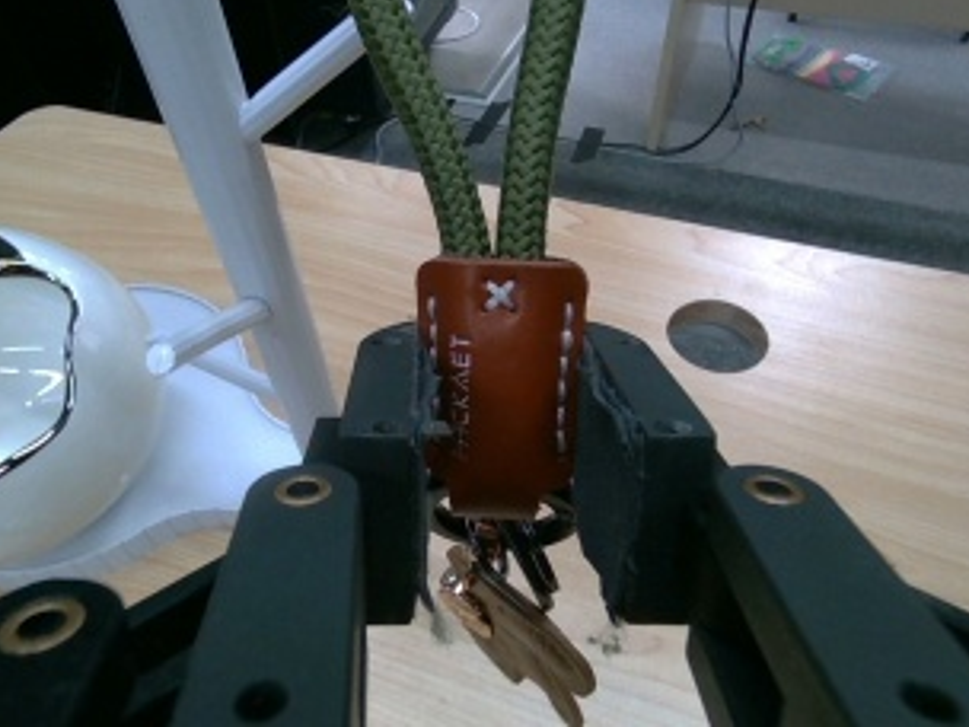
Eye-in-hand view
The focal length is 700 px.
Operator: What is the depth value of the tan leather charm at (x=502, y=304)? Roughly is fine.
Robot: 9 centimetres
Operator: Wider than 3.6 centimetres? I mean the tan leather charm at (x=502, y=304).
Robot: no
